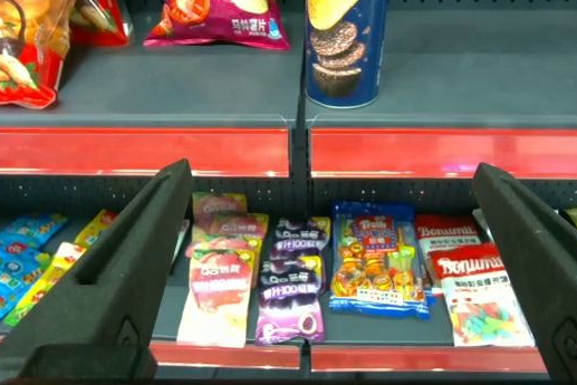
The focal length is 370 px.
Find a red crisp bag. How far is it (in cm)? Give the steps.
Location: (212, 11)
Opposite edges: (161, 16), (279, 16)
Span in pixels = 279 - 161 = 118 px
Actual span ≈ 13.3 cm
Distance from the camera = focal length · actual span / span in pixels = 370 · 13.3 / 118 = 41.7 cm
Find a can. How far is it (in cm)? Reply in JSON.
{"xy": [346, 6], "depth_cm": 26.3}
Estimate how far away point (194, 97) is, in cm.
33.6
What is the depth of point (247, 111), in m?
0.315
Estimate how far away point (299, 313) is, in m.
0.595
